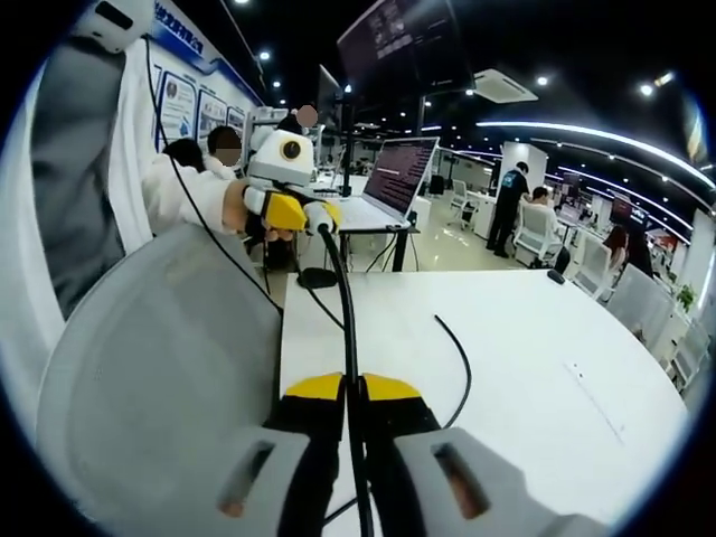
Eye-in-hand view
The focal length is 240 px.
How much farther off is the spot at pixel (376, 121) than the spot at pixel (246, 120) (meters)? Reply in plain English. In this image, the spot at pixel (376, 121) is behind the spot at pixel (246, 120) by roughly 1.23m.
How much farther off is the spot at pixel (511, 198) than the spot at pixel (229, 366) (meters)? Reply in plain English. In this image, the spot at pixel (511, 198) is behind the spot at pixel (229, 366) by roughly 2.47m.
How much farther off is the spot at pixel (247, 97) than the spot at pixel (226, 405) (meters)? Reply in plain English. In this image, the spot at pixel (247, 97) is behind the spot at pixel (226, 405) by roughly 2.76m.
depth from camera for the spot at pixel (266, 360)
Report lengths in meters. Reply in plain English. The distance from the camera to the spot at pixel (266, 360) is 0.35m.
